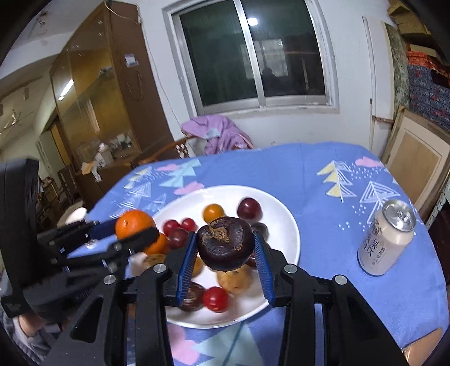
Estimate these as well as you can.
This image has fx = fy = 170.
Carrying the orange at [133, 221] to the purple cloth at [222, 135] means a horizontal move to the right in the frame.
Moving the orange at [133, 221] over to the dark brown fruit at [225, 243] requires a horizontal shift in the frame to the right.
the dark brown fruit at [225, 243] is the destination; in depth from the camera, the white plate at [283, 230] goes closer
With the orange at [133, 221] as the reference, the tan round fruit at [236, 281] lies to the right in the picture.
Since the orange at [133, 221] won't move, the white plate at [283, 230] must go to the left in the image to meet it.
